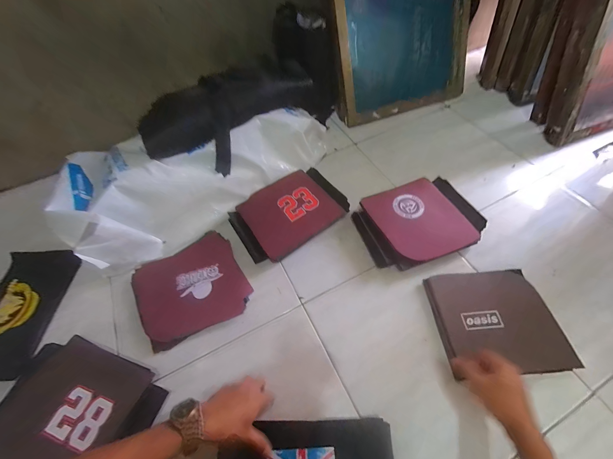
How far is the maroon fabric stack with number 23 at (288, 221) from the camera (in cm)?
71.5
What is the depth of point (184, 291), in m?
0.622
